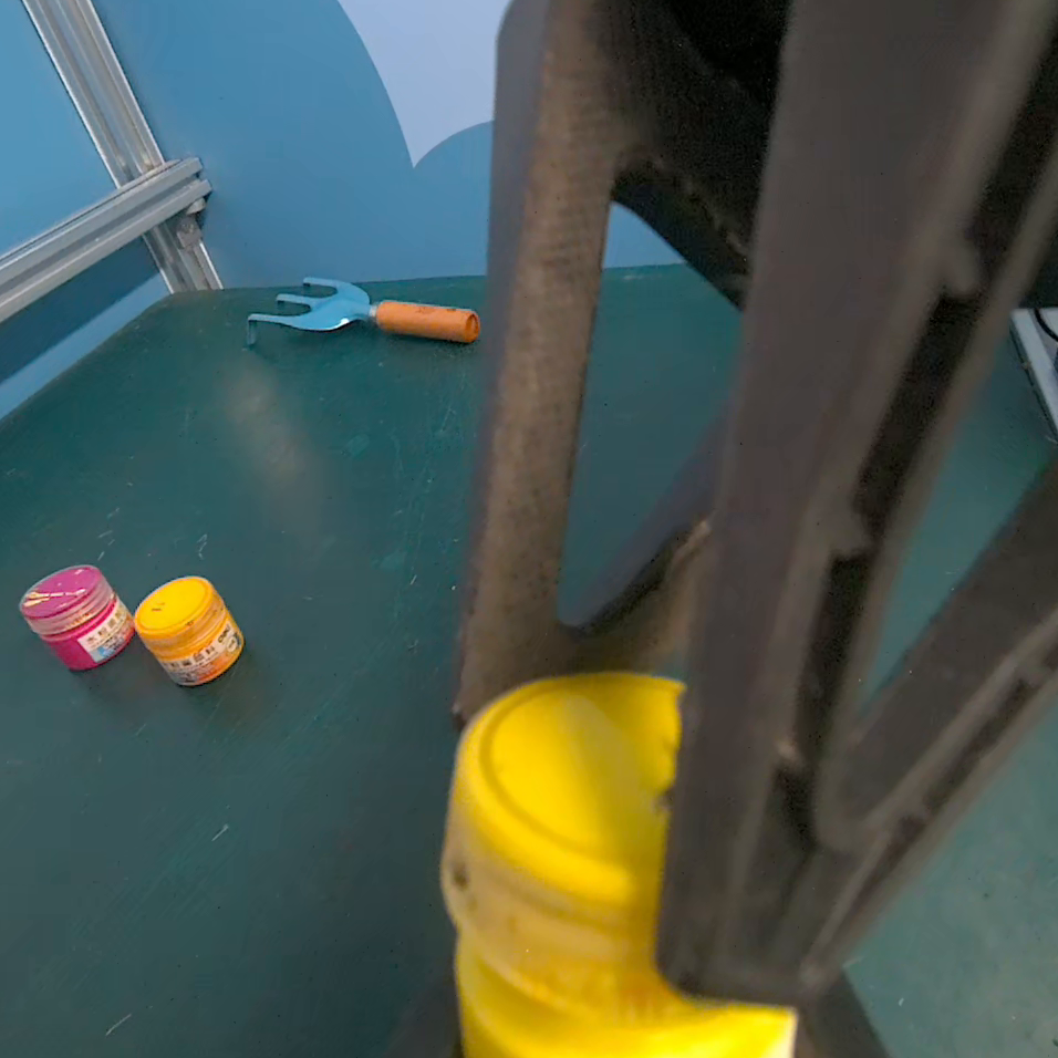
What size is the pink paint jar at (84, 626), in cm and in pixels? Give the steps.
True size ≈ 4.3 cm
Endpoints: (48, 576), (108, 659)
Size in pixels = √((108 − 48)² + (659 − 576)²) = 102 px
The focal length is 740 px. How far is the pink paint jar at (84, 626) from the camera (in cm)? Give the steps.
Depth = focal length × true size ÷ size in pixels = 740 × 4.3 ÷ 102 = 31.2 cm
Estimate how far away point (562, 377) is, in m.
0.085
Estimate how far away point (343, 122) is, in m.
0.592
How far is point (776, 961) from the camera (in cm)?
6.2
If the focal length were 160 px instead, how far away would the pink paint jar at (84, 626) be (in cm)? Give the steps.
Depth = focal length × true size ÷ size in pixels = 160 × 4.3 ÷ 102 = 6.7 cm
